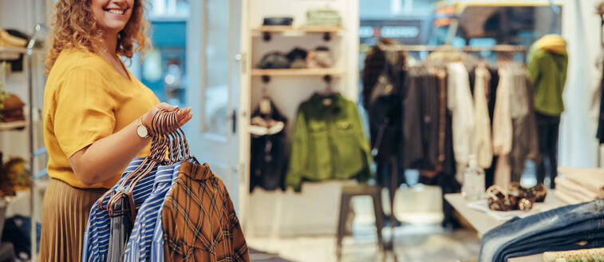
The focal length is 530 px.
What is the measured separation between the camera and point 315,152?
13.7 feet

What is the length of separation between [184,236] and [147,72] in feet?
24.7

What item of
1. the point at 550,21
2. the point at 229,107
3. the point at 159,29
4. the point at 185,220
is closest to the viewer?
the point at 185,220

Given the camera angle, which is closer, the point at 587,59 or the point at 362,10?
the point at 587,59

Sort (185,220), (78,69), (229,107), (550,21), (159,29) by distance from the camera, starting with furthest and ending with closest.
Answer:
1. (159,29)
2. (550,21)
3. (229,107)
4. (78,69)
5. (185,220)

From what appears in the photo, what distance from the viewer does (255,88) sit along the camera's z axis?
4.24 metres

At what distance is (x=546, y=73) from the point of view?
154 inches

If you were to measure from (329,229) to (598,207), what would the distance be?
9.81 feet

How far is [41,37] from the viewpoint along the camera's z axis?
377 centimetres

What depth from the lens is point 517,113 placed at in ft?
12.7

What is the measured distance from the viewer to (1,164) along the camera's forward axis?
3168 mm

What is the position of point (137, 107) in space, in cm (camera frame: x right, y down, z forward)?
(-44, -6, 143)

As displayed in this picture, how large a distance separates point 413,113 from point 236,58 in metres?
1.31

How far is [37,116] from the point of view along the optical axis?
11.7 feet

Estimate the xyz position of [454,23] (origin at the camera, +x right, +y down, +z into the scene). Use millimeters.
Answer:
(1308, -921, 4559)

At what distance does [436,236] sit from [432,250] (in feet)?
1.25

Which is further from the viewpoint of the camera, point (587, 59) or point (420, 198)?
point (420, 198)

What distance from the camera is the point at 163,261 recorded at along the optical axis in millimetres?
1041

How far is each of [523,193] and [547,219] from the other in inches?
20.0

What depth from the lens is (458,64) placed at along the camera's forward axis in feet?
12.9

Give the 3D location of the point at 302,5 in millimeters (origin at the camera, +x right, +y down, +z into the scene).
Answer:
(0, -1006, 4250)

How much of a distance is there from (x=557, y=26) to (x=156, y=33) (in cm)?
548

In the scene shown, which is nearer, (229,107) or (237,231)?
(237,231)
